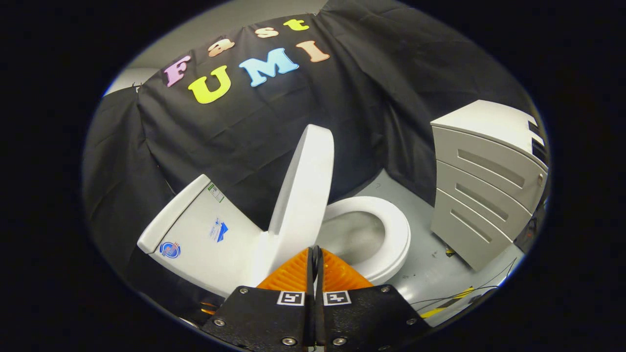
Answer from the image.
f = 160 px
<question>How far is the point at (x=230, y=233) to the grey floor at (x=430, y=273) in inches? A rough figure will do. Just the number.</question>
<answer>32</answer>
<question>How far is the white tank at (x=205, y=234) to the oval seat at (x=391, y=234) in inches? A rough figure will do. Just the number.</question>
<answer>18</answer>
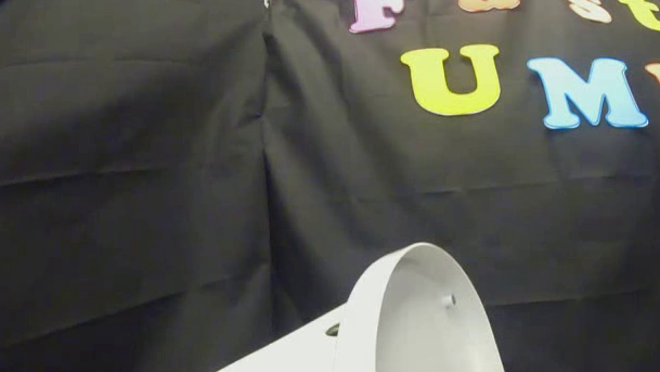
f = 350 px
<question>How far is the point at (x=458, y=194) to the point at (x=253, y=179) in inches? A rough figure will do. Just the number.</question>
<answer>26</answer>
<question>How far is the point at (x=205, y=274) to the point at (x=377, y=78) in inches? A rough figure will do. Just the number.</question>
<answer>37</answer>
